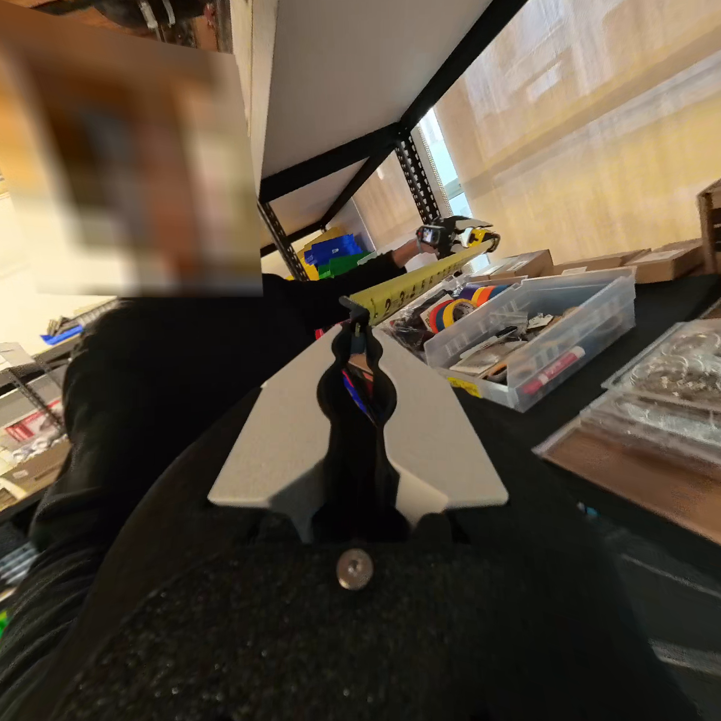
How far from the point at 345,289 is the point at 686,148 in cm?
77.9
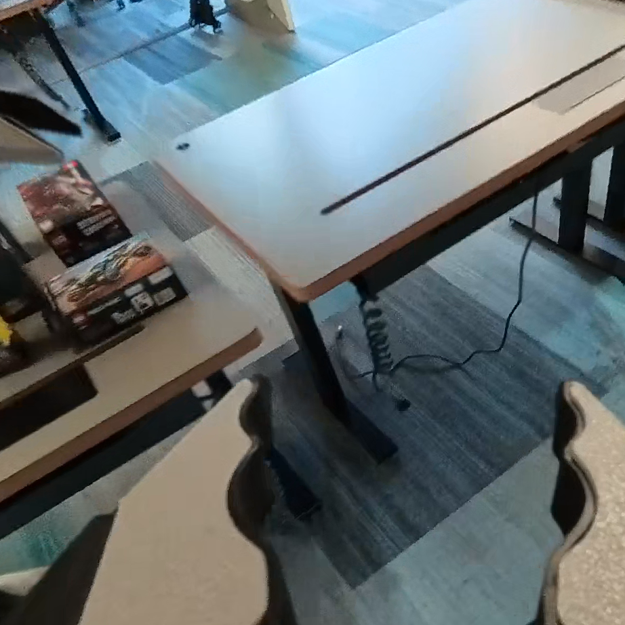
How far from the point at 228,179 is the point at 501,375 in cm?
91.8
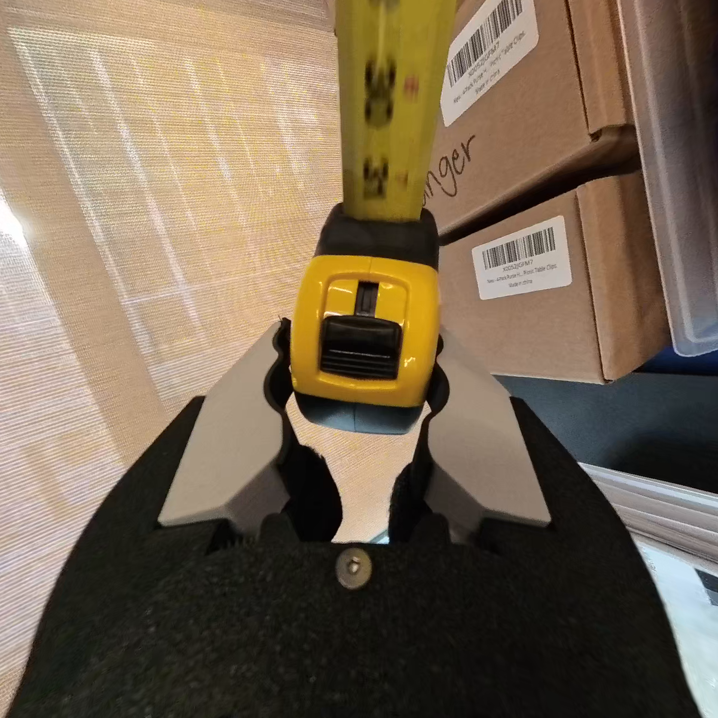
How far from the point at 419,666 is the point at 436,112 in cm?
12.1
